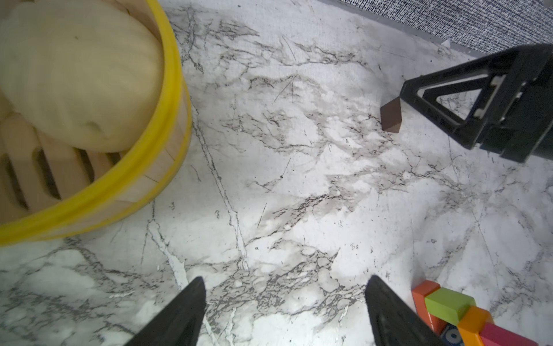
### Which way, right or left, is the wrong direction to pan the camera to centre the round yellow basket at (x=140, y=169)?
right

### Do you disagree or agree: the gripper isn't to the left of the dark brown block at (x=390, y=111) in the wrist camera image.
disagree

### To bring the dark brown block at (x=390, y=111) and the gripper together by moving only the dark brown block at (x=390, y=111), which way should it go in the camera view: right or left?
left

